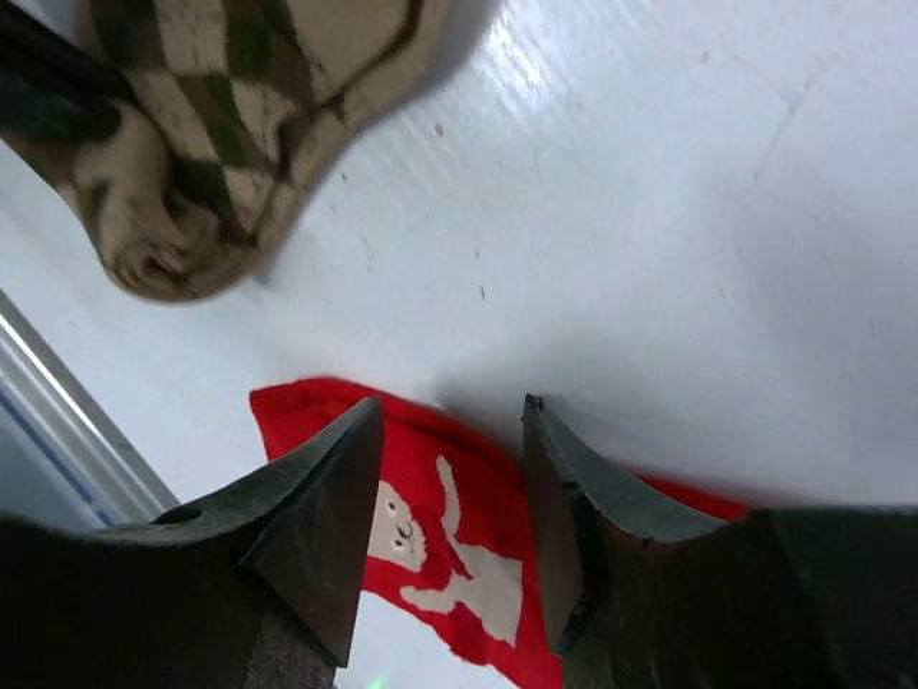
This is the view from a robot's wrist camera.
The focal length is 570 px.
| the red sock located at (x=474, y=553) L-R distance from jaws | 0.6 centimetres to the right |
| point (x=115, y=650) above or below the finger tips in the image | below |
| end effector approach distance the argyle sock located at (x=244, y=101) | 5.0 centimetres |
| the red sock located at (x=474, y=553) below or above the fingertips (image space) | below |
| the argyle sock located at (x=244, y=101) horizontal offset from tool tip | 5.0 centimetres to the left |
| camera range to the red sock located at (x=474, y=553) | 16.0 centimetres |
